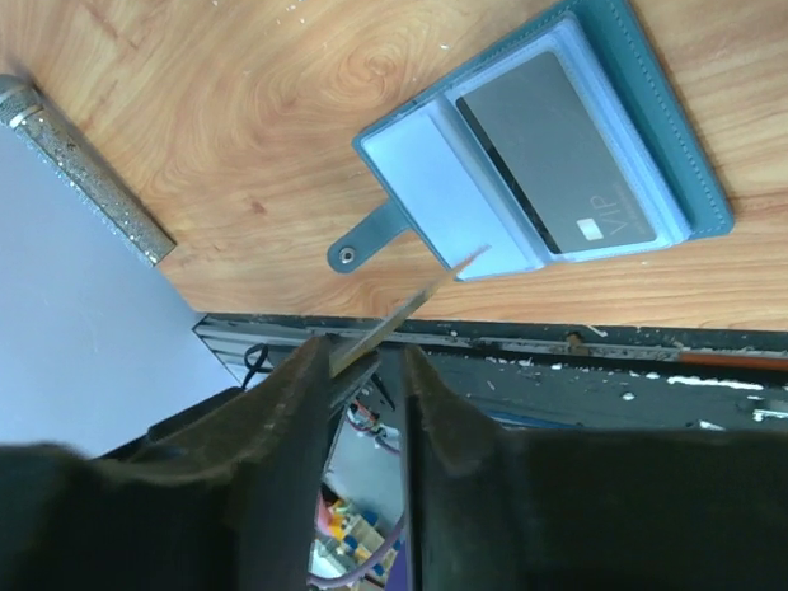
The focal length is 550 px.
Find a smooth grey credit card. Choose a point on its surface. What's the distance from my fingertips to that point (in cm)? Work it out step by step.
Where the fingertips would meet: pixel (363, 349), depth ≈ 14.9 cm
Smooth grey credit card: pixel (526, 115), depth ≈ 21.1 cm
Forward = object depth - fingertip depth = 21.1 - 14.9 = 6.2 cm
Right of the fingertips ≈ 6.1 cm
Down from the fingertips ≈ -8.3 cm
Distance = √(forward² + right² + down²) = √(6.2² + 6.1² + (-8.3)²) = 12.0 cm
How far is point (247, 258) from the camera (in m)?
0.51
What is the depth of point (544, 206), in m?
0.24
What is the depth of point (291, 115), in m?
0.32
